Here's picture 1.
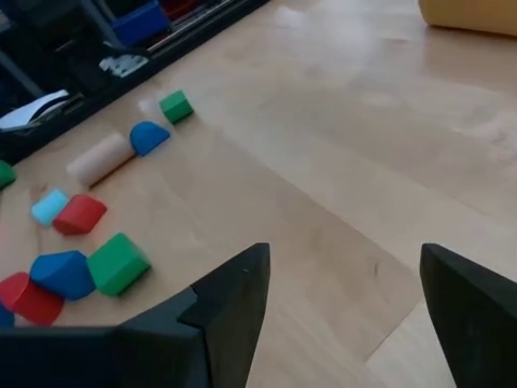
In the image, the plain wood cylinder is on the left.
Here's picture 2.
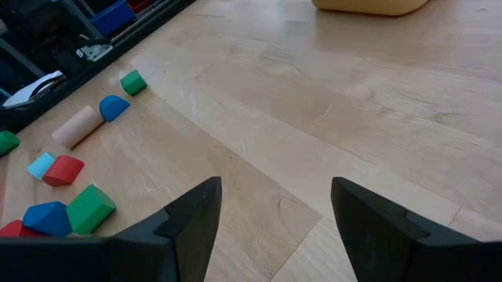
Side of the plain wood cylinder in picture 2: left.
